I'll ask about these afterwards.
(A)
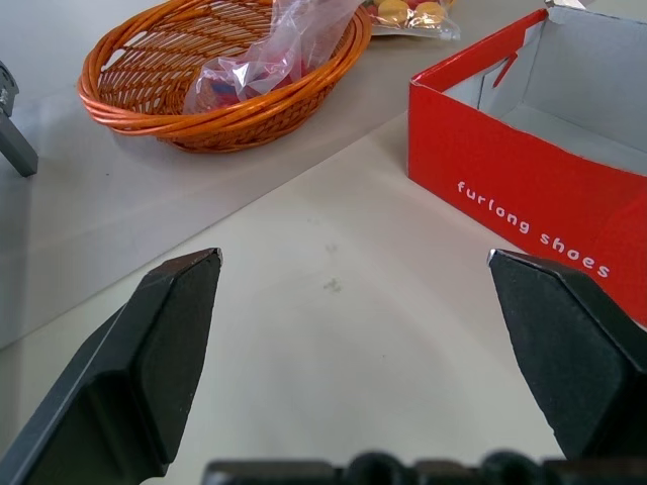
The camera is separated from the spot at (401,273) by 0.23 m.
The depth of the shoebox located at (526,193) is 0.22 m.
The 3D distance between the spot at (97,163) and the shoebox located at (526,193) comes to 0.36 m.
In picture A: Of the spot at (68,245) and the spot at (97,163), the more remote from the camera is the spot at (97,163).
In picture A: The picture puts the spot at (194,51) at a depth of 0.44 m.
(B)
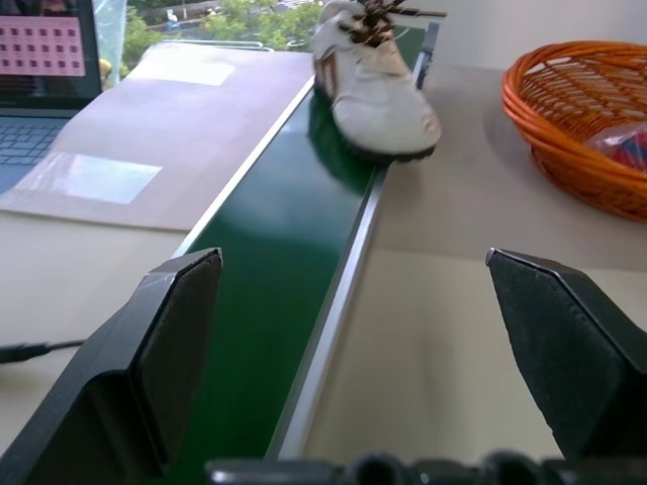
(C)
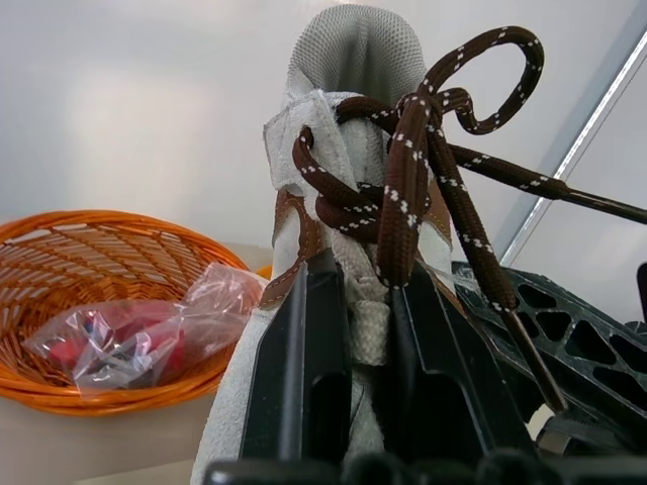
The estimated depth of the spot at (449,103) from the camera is 0.09 m.
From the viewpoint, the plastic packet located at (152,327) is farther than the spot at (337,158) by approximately 0.23 m.
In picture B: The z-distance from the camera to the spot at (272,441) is 0.12 m.
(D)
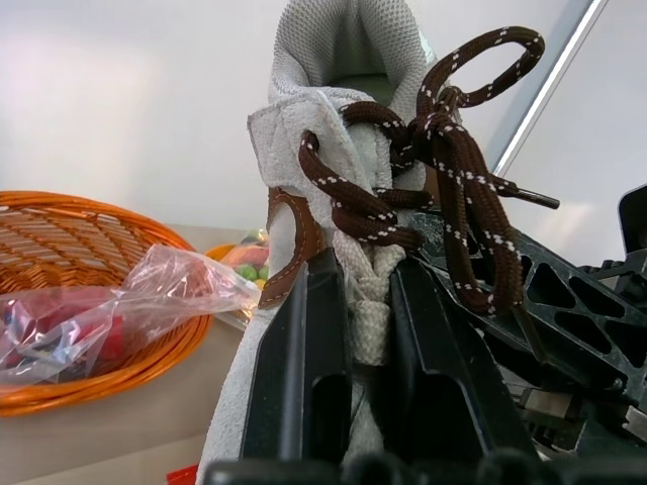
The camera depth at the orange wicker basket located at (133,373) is 0.28 m.
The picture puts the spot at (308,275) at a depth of 0.07 m.
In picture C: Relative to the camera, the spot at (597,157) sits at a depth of 0.80 m.
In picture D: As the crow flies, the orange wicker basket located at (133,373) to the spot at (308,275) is 0.26 m.
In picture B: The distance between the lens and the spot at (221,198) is 0.22 m.
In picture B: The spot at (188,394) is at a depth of 0.08 m.
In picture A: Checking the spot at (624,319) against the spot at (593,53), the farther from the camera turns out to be the spot at (593,53).
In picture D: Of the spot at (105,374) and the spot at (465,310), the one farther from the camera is the spot at (105,374).
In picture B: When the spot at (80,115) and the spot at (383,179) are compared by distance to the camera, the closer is the spot at (383,179).
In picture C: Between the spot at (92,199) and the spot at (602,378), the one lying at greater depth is the spot at (92,199).
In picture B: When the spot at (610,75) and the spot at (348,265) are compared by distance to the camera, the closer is the spot at (348,265).
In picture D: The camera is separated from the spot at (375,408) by 0.07 m.
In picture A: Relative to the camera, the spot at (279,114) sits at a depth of 0.32 m.
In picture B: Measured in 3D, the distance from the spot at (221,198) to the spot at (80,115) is 0.30 m.
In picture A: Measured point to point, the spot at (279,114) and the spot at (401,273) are 0.17 m apart.
